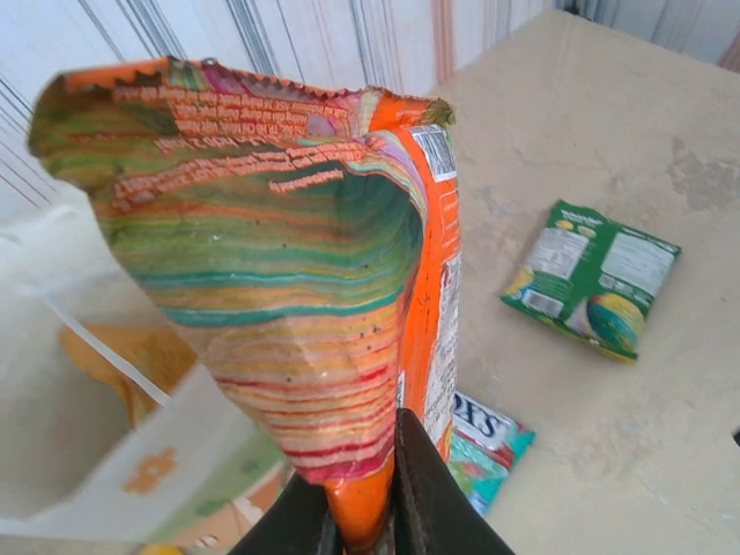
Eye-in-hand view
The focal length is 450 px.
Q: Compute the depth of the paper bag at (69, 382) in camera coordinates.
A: Approx. 332mm.
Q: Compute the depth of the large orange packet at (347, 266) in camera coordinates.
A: Approx. 66mm.
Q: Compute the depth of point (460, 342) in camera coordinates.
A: Approx. 464mm.
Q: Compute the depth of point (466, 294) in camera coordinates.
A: Approx. 492mm.
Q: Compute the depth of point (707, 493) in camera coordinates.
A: Approx. 362mm.
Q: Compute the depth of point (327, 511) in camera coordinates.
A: Approx. 61mm.
